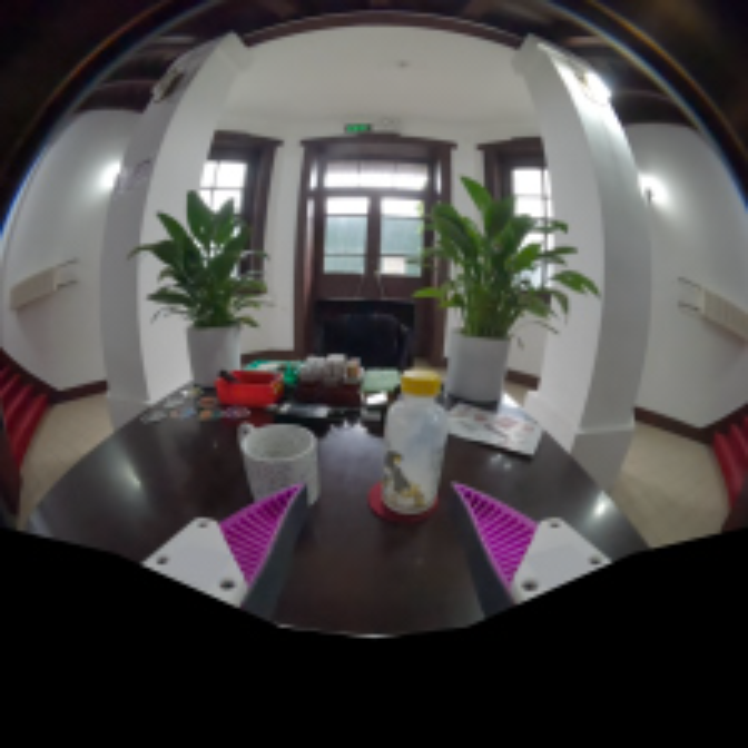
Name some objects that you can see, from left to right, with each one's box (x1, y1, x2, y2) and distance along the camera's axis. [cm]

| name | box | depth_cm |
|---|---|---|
| potted green plant | [130, 190, 267, 387] | 57.8 |
| red plastic basket | [214, 371, 284, 407] | 57.4 |
| white mug | [237, 424, 321, 504] | 36.7 |
| black chair | [314, 314, 414, 371] | 109.5 |
| red coaster | [367, 484, 437, 524] | 33.5 |
| bottle with yellow lid | [381, 371, 447, 514] | 28.0 |
| potted green plant | [414, 177, 598, 404] | 64.0 |
| magazine | [447, 404, 541, 454] | 53.3 |

